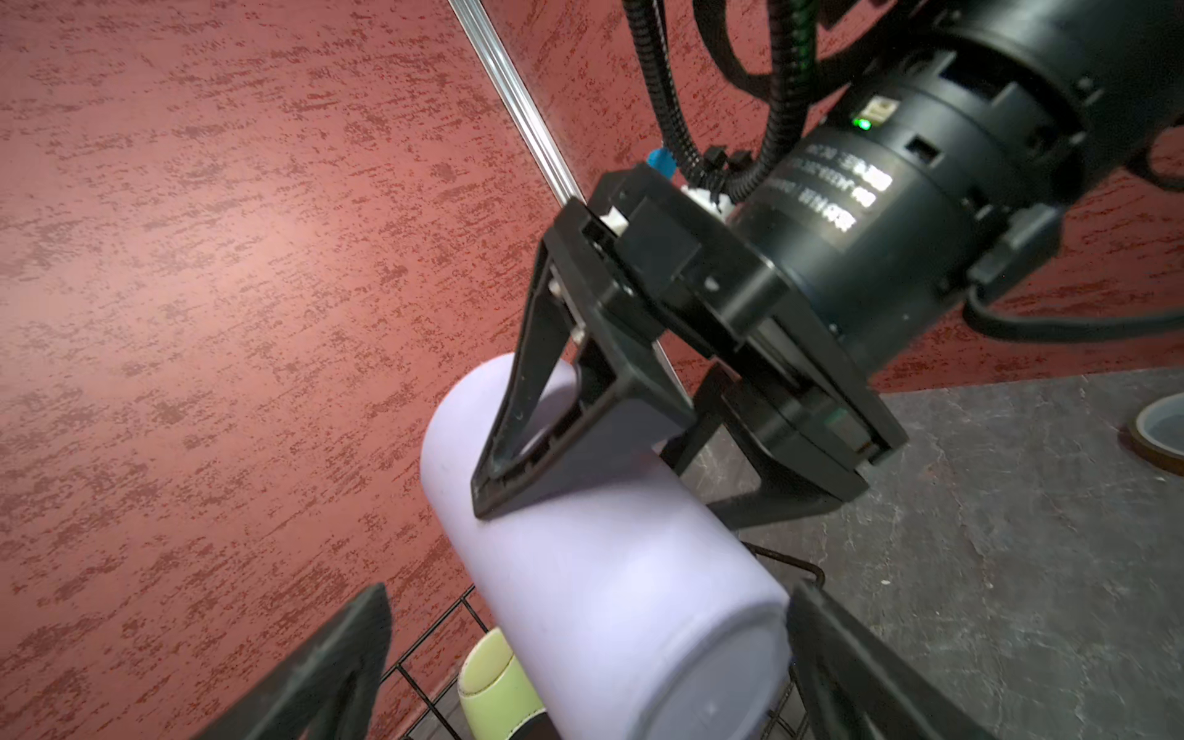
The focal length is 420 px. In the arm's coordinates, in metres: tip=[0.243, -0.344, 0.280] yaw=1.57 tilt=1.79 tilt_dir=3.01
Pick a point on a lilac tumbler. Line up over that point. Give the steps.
Lilac tumbler: at (608, 578)
Going straight down, the gripper lands at: (591, 606)
Offset right in the picture ~ 0.006 m
Offset up in the picture ~ 0.004 m
Picture right, in the arm's axes = (cos(yaw), sin(yaw)) = (cos(1.57), sin(1.57)) = (0.001, 1.000)
Picture up, in the arm's axes = (-sin(yaw), cos(yaw)) = (-1.000, 0.001)
Move = offset right * picture right + offset up * picture up = 0.006 * (0.001, 1.000) + 0.004 * (-1.000, 0.001) = (-0.004, 0.006) m
New position = tip + move = (0.243, -0.344) + (-0.004, 0.006) = (0.239, -0.338) m
Distance to move = sqrt((-0.004)**2 + 0.006**2) = 0.007 m
Lined up before moving (within 0.02 m)? 0.007 < 0.02, so yes
